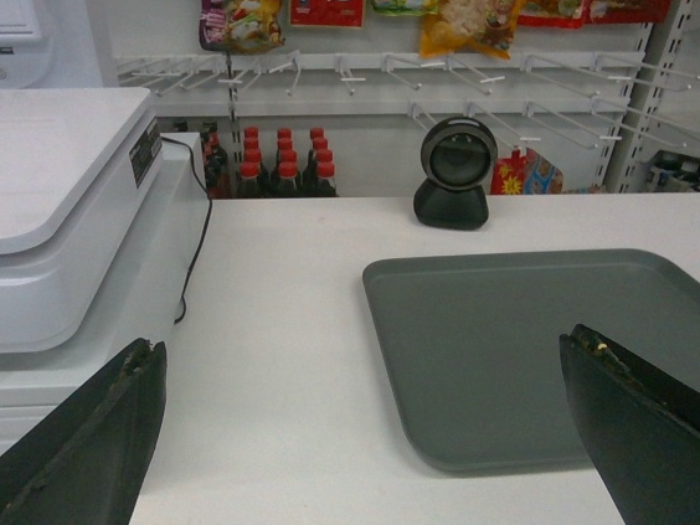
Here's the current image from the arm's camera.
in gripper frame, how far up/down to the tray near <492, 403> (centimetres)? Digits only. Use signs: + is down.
+24.2
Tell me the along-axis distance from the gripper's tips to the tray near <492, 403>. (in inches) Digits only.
7.7
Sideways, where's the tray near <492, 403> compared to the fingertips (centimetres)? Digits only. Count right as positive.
+13.1
